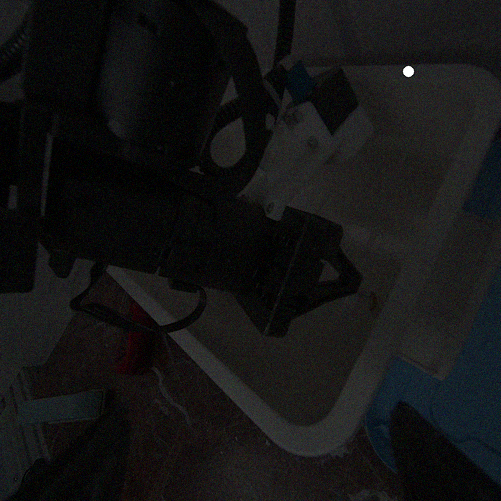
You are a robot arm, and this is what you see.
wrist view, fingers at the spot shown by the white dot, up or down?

Up

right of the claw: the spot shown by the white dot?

Yes

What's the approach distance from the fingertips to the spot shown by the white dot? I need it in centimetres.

About 16.1 cm

